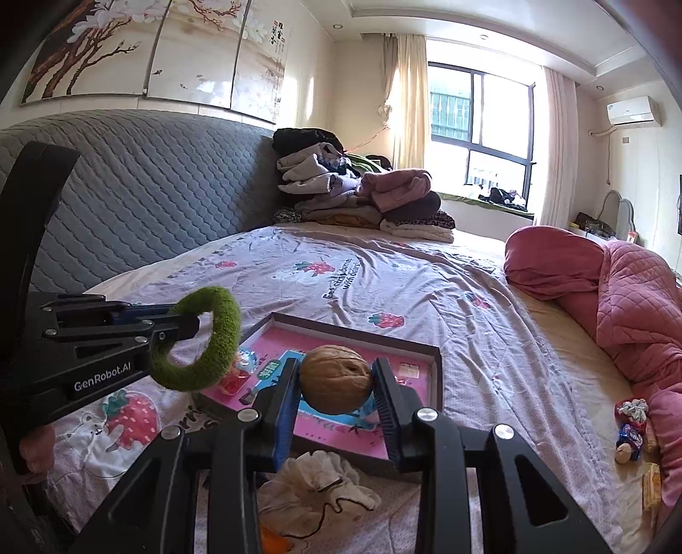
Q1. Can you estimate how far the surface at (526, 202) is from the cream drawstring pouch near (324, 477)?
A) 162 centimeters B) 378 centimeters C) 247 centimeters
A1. B

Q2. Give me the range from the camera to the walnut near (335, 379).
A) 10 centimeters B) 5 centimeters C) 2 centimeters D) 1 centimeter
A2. A

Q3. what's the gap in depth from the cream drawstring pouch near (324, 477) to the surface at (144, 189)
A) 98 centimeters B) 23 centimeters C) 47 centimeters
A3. C

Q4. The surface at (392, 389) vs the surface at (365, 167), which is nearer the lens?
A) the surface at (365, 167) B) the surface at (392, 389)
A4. B

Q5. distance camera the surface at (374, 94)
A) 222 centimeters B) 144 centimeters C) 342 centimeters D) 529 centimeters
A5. A

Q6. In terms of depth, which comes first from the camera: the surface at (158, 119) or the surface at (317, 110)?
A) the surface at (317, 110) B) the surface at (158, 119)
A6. B

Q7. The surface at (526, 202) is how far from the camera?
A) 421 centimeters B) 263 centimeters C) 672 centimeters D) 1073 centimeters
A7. B

